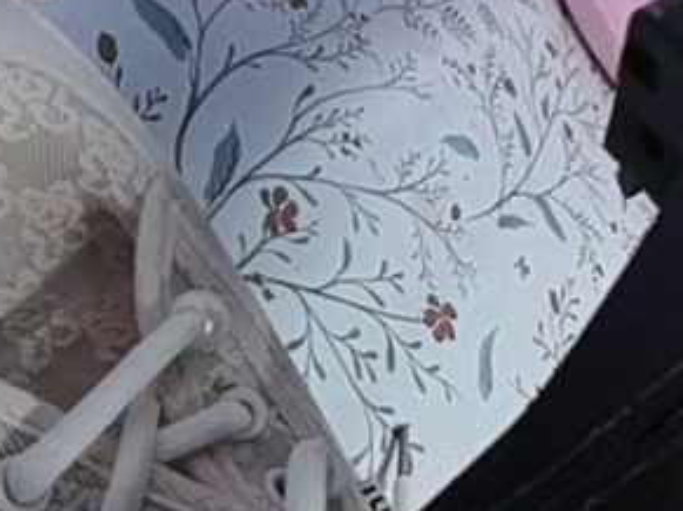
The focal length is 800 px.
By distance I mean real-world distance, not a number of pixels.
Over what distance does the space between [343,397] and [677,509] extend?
0.14 m

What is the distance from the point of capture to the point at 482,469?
93 mm

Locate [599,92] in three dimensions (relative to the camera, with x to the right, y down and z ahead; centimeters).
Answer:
(16.0, -10.0, 47.1)

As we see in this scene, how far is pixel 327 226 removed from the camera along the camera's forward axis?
24.0 centimetres

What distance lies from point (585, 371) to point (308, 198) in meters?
0.16

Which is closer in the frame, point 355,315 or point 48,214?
point 48,214

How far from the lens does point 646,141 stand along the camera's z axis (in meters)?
0.13

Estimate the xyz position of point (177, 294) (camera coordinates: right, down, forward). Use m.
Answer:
(-0.027, 0.006, 0.128)

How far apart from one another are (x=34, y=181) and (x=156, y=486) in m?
0.06

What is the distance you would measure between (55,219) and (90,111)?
2.0 cm

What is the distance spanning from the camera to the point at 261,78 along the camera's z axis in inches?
9.49

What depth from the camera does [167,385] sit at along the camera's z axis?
0.12m

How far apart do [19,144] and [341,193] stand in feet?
0.46

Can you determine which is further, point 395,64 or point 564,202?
point 564,202

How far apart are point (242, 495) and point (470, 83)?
260 mm

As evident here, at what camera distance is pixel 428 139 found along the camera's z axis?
30.0cm

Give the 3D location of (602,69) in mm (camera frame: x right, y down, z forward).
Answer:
(169, -119, 490)

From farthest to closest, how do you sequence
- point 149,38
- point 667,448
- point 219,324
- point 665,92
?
point 149,38 > point 219,324 > point 665,92 > point 667,448

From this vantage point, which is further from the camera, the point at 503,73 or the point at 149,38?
the point at 503,73

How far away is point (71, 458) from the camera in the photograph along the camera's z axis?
102 millimetres

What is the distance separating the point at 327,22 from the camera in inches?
10.91

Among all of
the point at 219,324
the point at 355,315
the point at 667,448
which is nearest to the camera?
the point at 667,448

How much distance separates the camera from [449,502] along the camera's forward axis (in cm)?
9.3
